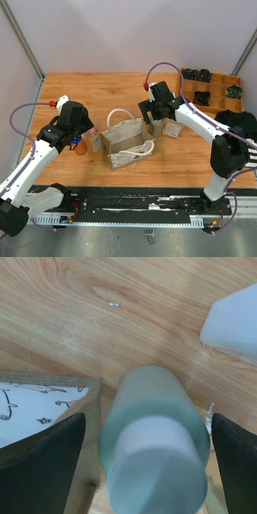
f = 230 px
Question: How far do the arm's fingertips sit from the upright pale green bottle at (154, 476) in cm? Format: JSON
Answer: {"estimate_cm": 5.3}

